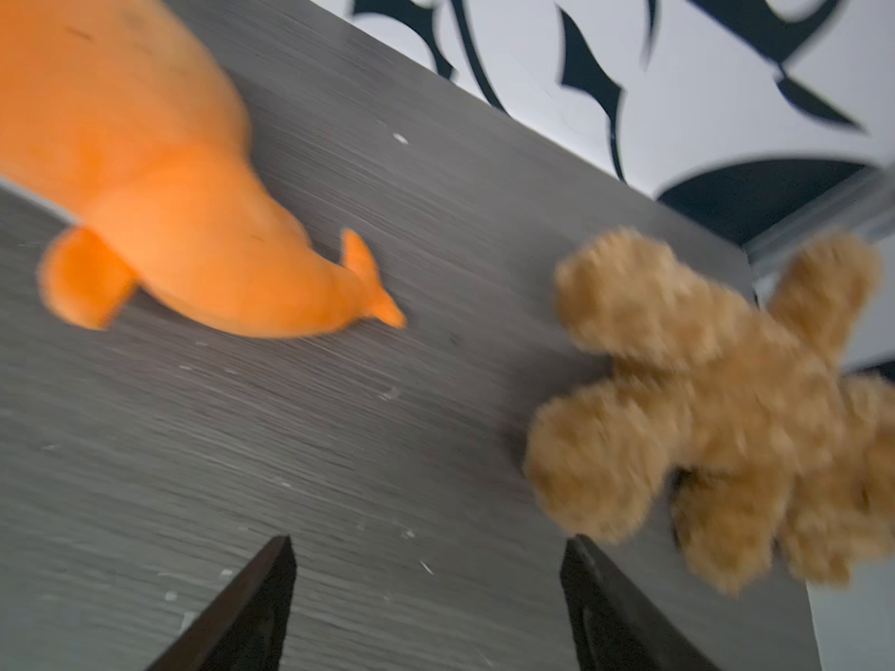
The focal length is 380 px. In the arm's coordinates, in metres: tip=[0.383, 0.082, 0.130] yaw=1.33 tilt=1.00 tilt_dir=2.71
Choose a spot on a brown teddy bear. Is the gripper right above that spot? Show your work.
Brown teddy bear: at (819, 464)
Going straight down, the gripper lands at: (373, 557)
Gap right in the image ≈ 0.250 m
Gap up in the image ≈ 0.047 m
Image right, in the arm's axes = (cos(yaw), sin(yaw)) = (cos(1.33), sin(1.33)) = (0.238, 0.971)
Image up, in the arm's axes = (-sin(yaw), cos(yaw)) = (-0.971, 0.238)
Move = gap right × image right + gap up × image up = 0.250 × (0.238, 0.971) + 0.047 × (-0.971, 0.238) = (0.014, 0.254) m
Goal = tip + move = (0.383, 0.082) + (0.014, 0.254) = (0.397, 0.336) m
Length of the move = √(0.014² + 0.254²) = 0.254 m
Lined up (within 0.02 m)? 0.254 ≥ 0.02, so no
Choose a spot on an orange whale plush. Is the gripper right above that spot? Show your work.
Orange whale plush: at (81, 96)
Going straight down, the gripper lands at: (373, 557)
Gap right in the image ≈ -0.142 m
Gap up in the image ≈ 0.146 m
Image right, in the arm's axes = (cos(yaw), sin(yaw)) = (cos(1.33), sin(1.33)) = (0.238, 0.971)
Image up, in the arm's axes = (-sin(yaw), cos(yaw)) = (-0.971, 0.238)
Move = gap right × image right + gap up × image up = -0.142 × (0.238, 0.971) + 0.146 × (-0.971, 0.238) = (-0.176, -0.103) m
Goal = tip + move = (0.383, 0.082) + (-0.176, -0.103) = (0.207, -0.021) m
Length of the move = √((-0.176)² + (-0.103)²) = 0.204 m
Lined up (within 0.02 m)? 0.204 ≥ 0.02, so no
